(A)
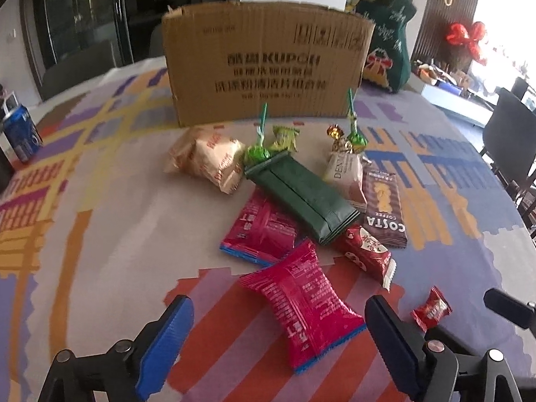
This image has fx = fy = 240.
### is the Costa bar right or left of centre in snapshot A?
right

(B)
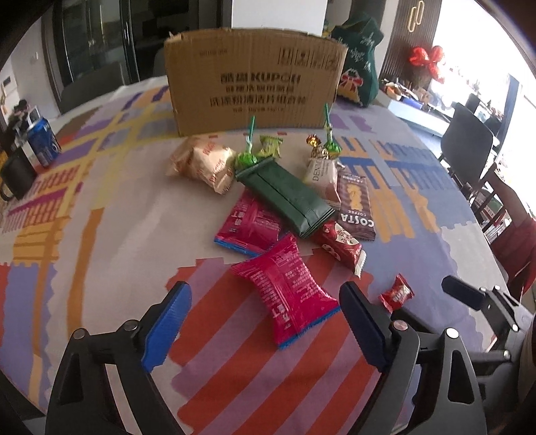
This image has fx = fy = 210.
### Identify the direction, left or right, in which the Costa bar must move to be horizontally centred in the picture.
left

